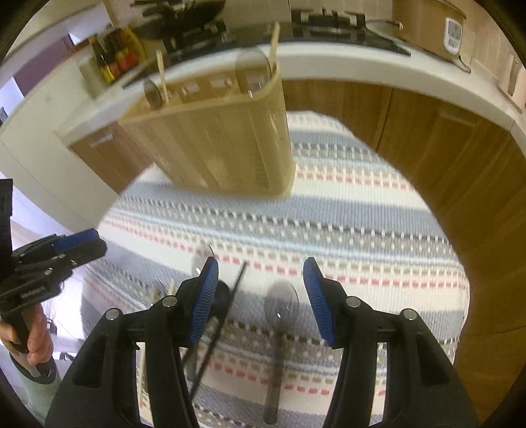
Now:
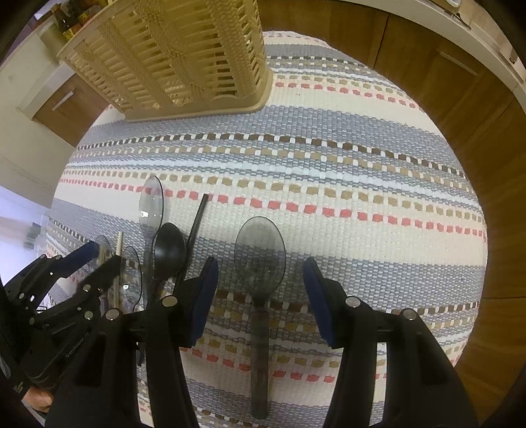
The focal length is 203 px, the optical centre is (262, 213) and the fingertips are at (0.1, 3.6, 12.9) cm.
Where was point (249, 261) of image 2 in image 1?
[274, 308]
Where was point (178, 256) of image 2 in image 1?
[225, 302]
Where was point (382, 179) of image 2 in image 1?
[370, 252]
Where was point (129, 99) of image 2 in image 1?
[180, 173]
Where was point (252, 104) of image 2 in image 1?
[279, 193]
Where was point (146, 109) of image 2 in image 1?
[195, 185]
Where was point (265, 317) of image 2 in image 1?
[282, 345]
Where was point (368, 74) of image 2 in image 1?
[370, 161]
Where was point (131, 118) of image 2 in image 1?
[179, 187]
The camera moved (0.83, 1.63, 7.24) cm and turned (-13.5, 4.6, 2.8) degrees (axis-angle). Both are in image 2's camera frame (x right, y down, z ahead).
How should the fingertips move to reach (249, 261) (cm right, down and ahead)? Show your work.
In image 1: (274, 308)
Lens distortion: too large to triangulate
Depth by eye ≈ 13.9 cm
Right of the camera = (x - centre x) * depth / focal length = (249 - 262) * 13.9 / 203 = -0.9 cm
Down from the camera = (y - centre y) * depth / focal length = (261 - 213) * 13.9 / 203 = 3.3 cm
Offset = (right, down, depth) - fingertips = (-0.9, 3.3, 13.9) - (0.1, 3.6, 12.9) = (-1.0, -0.3, 1.0) cm
Between the fingers? maybe
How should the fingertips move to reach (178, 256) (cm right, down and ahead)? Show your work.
In image 1: (225, 302)
Lens distortion: too large to triangulate
Depth by eye ≈ 13.1 cm
Right of the camera ≈ -5.8 cm
Down from the camera ≈ 3.0 cm
Offset = (right, down, depth) - fingertips = (-5.8, 3.0, 13.1) - (0.1, 3.6, 12.9) = (-5.9, -0.6, 0.2) cm
Between the fingers? no
